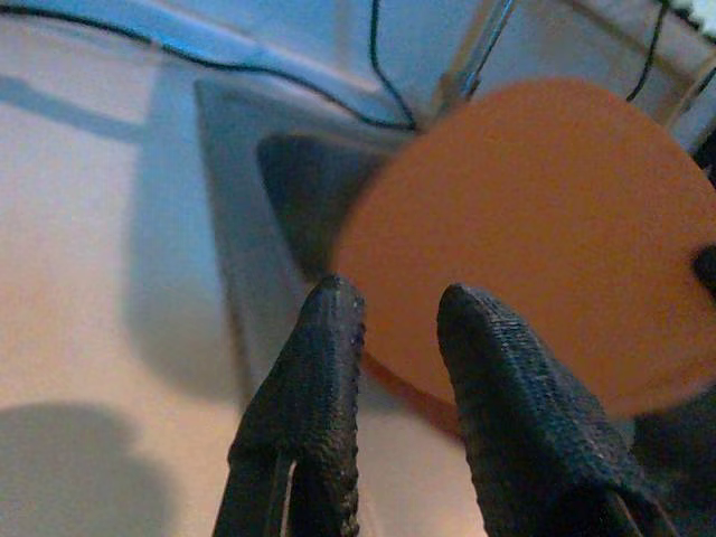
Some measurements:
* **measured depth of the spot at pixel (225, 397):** 0.137 m.
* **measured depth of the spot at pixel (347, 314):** 0.084 m.
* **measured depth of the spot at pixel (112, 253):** 0.168 m.
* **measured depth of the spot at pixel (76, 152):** 0.215 m.
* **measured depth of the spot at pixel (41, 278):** 0.146 m.
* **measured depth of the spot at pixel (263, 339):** 0.158 m.
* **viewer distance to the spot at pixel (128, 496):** 0.104 m.
